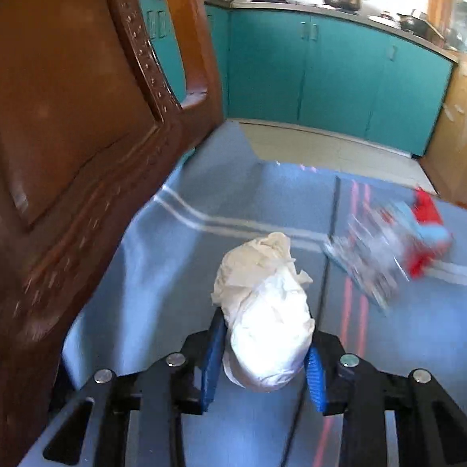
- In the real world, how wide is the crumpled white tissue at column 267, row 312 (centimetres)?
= 3.4
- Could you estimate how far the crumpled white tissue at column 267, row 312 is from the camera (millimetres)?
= 90
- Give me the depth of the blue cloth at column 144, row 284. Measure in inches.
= 7.2
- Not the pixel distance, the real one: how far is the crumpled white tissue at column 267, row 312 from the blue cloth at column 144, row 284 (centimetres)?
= 13.6
